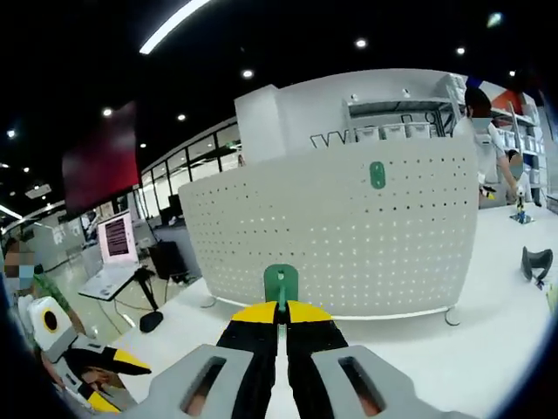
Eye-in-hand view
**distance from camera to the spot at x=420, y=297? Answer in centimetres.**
The camera is 28.4 cm from the spot at x=420, y=297.

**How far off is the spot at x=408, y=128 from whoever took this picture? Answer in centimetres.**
I'd estimate 155.0 cm.

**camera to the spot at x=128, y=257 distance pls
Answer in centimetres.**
58.2 cm.

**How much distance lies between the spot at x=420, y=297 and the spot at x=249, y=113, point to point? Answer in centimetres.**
Approximately 298.8 cm.

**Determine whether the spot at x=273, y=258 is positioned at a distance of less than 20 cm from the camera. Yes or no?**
no

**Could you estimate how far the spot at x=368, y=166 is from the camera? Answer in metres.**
I'd estimate 0.273 m.

